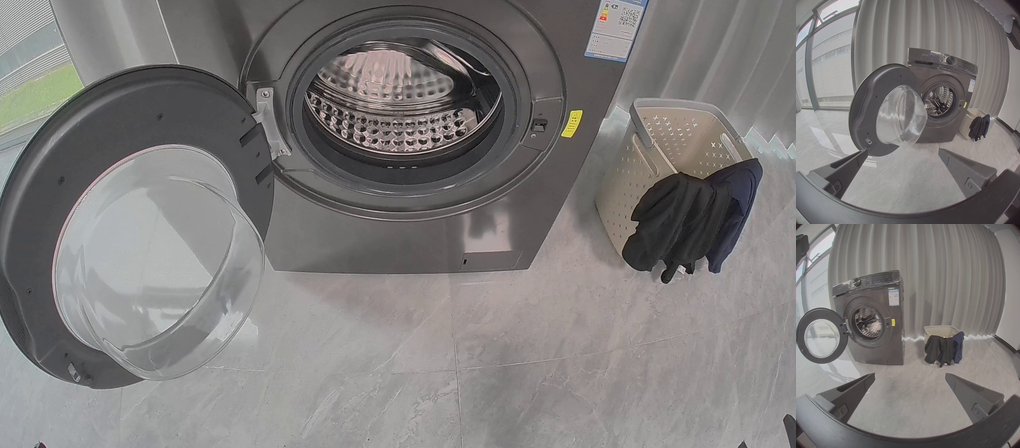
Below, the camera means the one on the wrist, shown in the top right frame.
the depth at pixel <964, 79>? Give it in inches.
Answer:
about 19.6 inches
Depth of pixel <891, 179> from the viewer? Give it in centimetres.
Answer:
about 44.4 centimetres
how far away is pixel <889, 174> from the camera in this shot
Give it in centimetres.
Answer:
about 47.0 centimetres
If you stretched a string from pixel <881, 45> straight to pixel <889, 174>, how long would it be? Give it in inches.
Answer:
about 54.8 inches
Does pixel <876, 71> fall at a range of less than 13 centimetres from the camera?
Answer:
no
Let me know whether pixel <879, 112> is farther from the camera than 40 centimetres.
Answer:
no
